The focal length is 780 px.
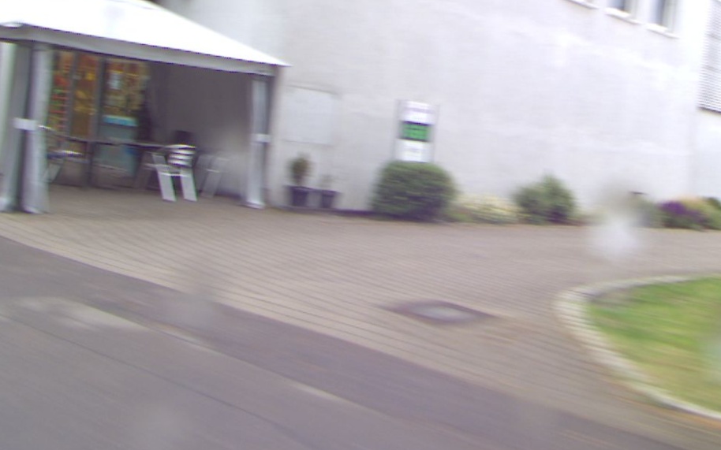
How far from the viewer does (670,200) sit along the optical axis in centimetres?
1826

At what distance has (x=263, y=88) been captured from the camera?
12049mm

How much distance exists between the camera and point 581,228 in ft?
50.1

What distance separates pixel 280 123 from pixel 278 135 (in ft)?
0.65

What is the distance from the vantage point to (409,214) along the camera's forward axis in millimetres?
12561

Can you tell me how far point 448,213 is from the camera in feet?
46.6

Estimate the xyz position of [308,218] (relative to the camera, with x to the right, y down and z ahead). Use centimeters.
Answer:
(-72, -10, 1173)

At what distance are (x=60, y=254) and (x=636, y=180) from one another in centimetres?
1476

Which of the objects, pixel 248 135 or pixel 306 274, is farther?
pixel 248 135

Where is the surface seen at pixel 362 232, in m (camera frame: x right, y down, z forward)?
(0.06, 0.09, 11.18)

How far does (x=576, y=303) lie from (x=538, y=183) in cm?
930

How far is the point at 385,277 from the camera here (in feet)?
26.6

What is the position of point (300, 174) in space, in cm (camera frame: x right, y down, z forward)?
(-89, -75, 1212)

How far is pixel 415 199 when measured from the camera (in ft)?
41.1

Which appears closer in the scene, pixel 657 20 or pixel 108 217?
pixel 108 217

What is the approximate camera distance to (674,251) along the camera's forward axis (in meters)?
13.5

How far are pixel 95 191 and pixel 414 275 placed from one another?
541cm

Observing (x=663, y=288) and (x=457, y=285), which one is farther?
(x=663, y=288)

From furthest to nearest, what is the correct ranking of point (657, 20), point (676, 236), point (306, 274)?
1. point (657, 20)
2. point (676, 236)
3. point (306, 274)

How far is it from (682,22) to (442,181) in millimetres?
10435

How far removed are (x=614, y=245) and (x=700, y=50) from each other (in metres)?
9.30

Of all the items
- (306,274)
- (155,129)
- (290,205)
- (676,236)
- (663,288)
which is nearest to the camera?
(306,274)

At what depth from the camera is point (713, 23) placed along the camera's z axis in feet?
66.8
